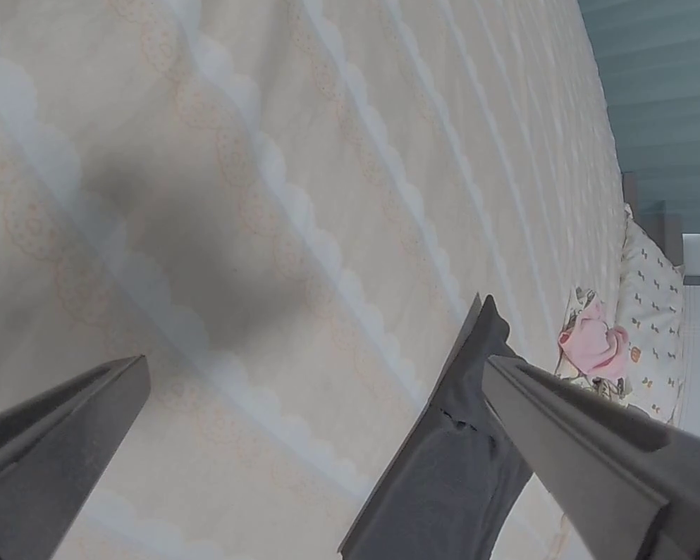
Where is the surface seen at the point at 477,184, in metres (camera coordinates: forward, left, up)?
(0.303, -0.112, 0.078)

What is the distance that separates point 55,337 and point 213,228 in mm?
73

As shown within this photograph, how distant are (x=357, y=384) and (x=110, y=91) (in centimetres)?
19.7

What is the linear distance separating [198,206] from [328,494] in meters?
0.19

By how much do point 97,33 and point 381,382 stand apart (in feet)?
0.78

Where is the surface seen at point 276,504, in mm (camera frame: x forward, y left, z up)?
(188, 36, -123)

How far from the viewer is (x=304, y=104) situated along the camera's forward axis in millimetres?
165

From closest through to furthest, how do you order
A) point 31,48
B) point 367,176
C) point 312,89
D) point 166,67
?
1. point 31,48
2. point 166,67
3. point 312,89
4. point 367,176

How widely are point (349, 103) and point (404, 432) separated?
227mm

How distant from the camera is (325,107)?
175 mm

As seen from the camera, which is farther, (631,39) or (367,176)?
(631,39)

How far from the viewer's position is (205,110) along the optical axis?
129mm

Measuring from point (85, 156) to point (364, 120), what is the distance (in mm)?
149

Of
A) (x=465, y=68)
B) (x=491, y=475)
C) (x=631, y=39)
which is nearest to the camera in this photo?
(x=465, y=68)

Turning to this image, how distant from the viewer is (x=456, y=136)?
271 mm

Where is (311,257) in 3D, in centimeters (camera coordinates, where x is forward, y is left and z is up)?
(18.3, 1.9, 1.1)

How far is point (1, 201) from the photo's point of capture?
0.275ft

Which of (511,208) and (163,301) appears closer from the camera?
(163,301)

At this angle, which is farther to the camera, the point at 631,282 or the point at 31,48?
the point at 631,282

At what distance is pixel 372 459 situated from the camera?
245 millimetres

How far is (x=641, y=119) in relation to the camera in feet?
4.03

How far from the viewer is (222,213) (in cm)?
14.4

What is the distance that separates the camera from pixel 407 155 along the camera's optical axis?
229 millimetres
